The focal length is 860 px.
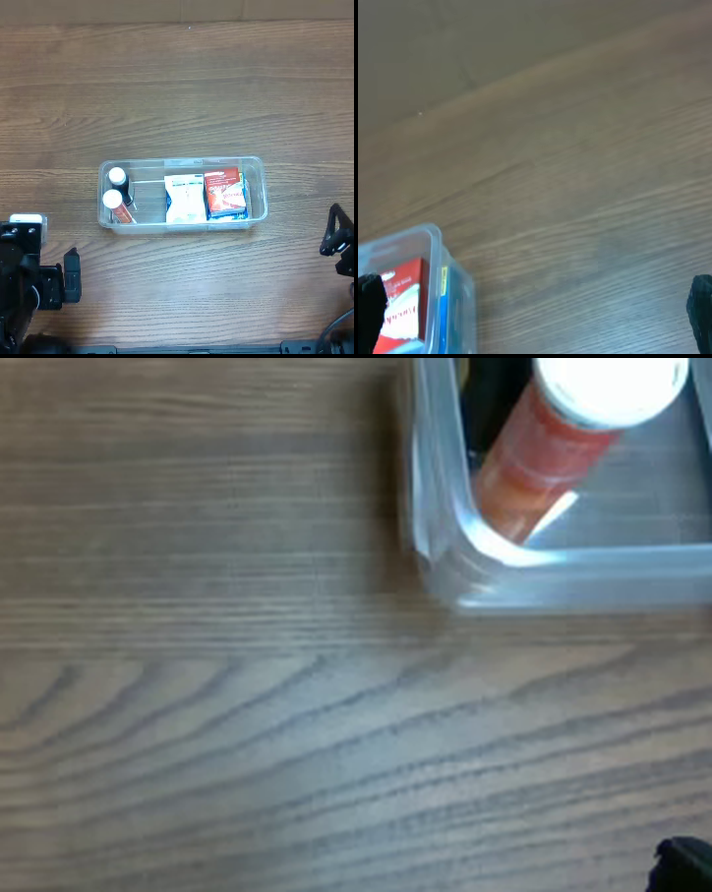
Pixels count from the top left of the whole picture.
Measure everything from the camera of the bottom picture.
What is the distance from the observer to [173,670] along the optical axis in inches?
12.41

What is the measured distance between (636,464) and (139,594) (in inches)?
7.92

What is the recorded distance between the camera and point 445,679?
0.327m

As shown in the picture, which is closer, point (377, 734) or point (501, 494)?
point (501, 494)

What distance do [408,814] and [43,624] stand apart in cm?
15.1

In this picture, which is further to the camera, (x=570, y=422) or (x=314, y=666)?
(x=314, y=666)

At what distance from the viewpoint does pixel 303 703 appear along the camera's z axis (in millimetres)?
318

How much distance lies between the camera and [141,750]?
0.308 metres

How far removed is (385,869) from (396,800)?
0.024 metres

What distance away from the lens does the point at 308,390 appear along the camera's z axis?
0.345 meters

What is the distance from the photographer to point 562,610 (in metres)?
0.336

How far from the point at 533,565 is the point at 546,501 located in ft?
0.123

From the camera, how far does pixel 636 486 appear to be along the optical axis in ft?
1.152

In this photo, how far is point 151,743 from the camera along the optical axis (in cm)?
30.9

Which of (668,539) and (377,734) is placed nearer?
(377,734)

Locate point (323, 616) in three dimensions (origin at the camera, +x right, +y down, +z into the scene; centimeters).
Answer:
(-1.3, -0.4, 32.6)

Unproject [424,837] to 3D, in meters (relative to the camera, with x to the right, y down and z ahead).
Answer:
(0.023, 0.074, 0.314)

